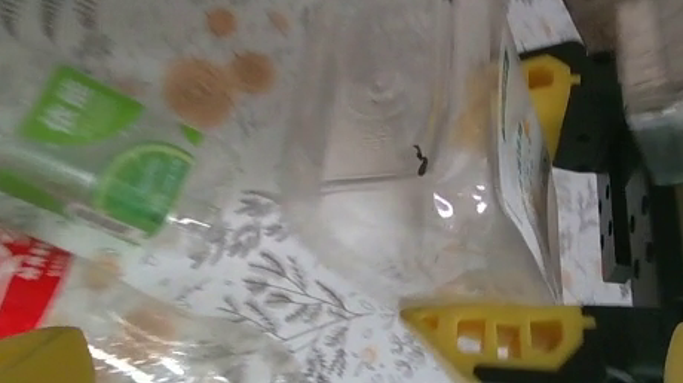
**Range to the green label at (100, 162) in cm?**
25.1

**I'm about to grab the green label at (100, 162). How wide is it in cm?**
7.1

